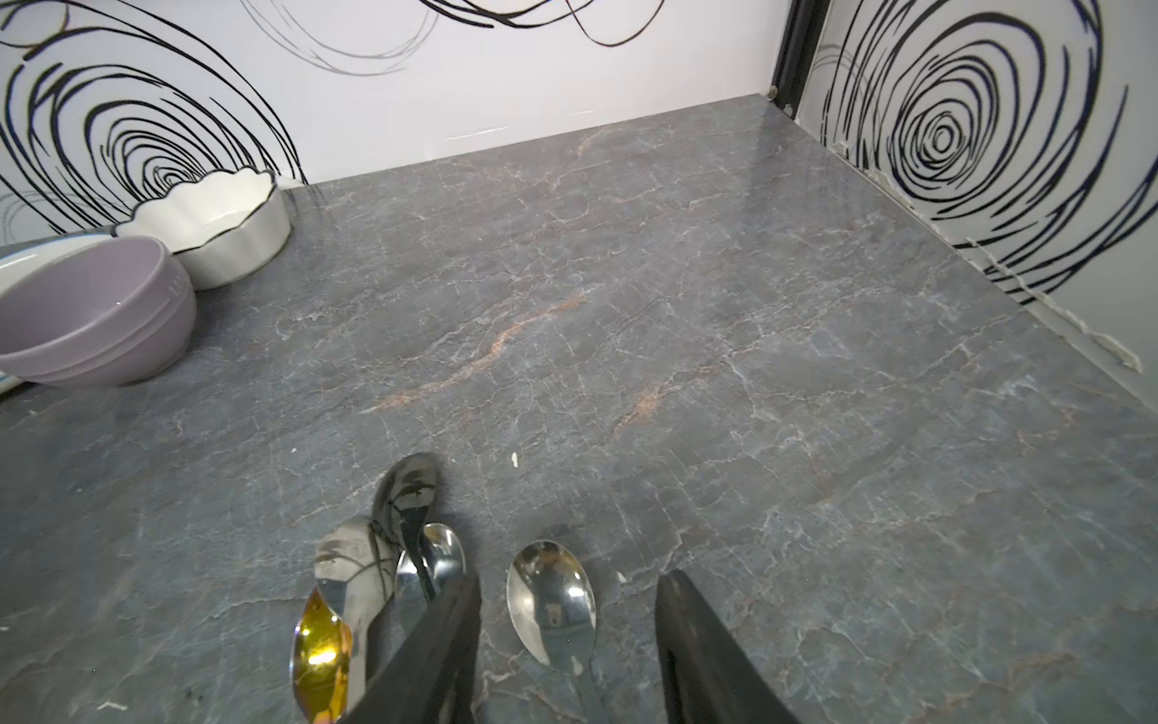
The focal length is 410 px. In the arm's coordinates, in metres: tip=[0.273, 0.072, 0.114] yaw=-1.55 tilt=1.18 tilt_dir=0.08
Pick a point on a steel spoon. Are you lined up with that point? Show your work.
Steel spoon: at (550, 601)
Going straight down, the gripper lands at: (605, 658)
Offset right in the picture ≈ -0.022 m
Offset up in the picture ≈ 0.018 m
Picture right, in the arm's axes = (cos(yaw), sin(yaw)) = (cos(-1.55), sin(-1.55)) = (0.021, -1.000)
Picture up, in the arm's axes = (-sin(yaw), cos(yaw)) = (1.000, 0.021)
Move = offset right · picture right + offset up · picture up = -0.022 · (0.021, -1.000) + 0.018 · (1.000, 0.021) = (0.018, 0.022) m
Target = tip + move = (0.273, 0.072) + (0.018, 0.022) = (0.291, 0.094) m
Length of the move = √(0.018² + 0.022²) = 0.028 m
Lined up (within 0.02 m)? 0.028 ≥ 0.02, so no
